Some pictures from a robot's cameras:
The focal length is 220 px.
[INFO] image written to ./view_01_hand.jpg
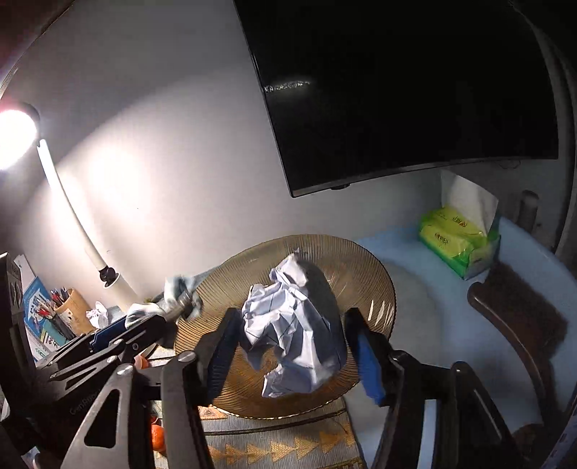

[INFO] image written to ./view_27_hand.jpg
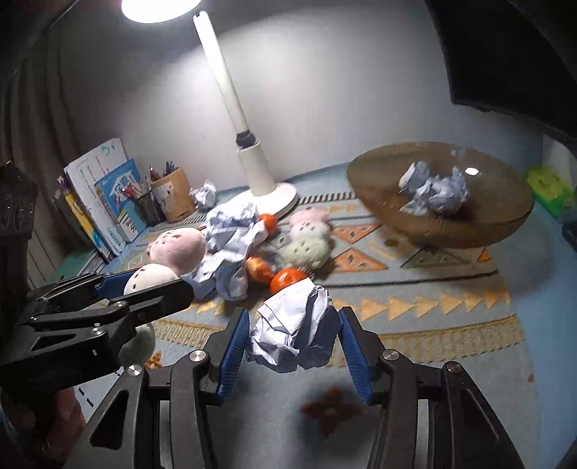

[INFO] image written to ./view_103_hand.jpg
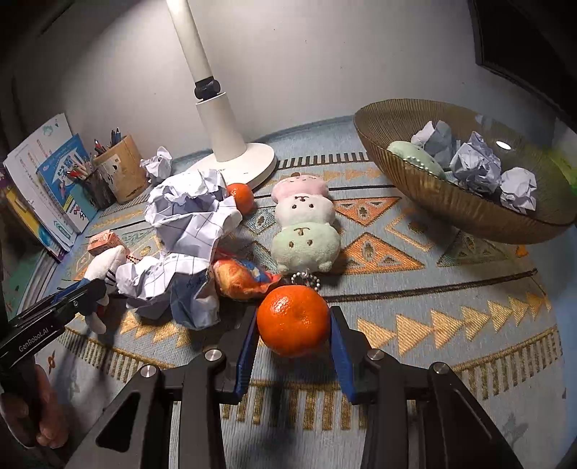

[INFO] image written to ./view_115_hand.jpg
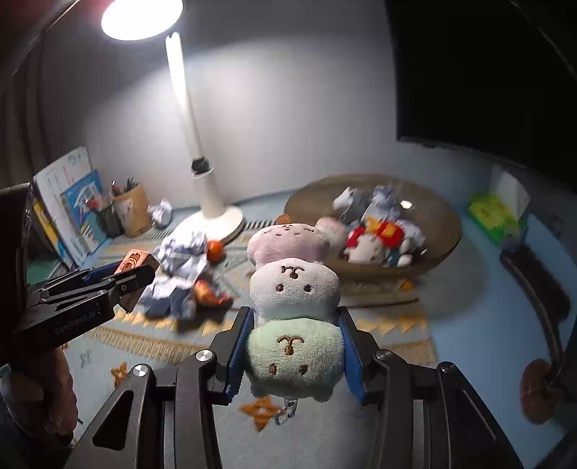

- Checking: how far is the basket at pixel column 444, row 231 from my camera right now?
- Around 27.2cm
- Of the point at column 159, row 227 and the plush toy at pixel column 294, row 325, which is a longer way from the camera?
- The point at column 159, row 227
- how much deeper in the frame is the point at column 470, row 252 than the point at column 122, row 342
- Around 6.7cm
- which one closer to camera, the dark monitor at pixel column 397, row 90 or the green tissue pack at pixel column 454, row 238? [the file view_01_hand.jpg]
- The dark monitor
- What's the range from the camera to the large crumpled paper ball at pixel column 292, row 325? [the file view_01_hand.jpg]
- Around 9.8cm
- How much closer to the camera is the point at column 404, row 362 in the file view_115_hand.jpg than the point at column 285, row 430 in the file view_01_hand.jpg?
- 11.8cm
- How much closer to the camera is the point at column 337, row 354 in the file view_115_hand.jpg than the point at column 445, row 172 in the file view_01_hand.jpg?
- 20.4cm
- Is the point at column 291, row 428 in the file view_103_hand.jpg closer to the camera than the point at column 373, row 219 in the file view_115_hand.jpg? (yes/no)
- Yes
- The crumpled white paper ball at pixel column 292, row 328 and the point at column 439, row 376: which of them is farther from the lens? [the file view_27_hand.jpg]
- The crumpled white paper ball at pixel column 292, row 328
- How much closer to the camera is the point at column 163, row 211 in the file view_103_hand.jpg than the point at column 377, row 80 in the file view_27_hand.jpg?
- 15.1cm
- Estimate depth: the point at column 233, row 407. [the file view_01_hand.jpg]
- Around 16.5cm
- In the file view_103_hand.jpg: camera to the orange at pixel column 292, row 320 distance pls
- Around 10.1cm
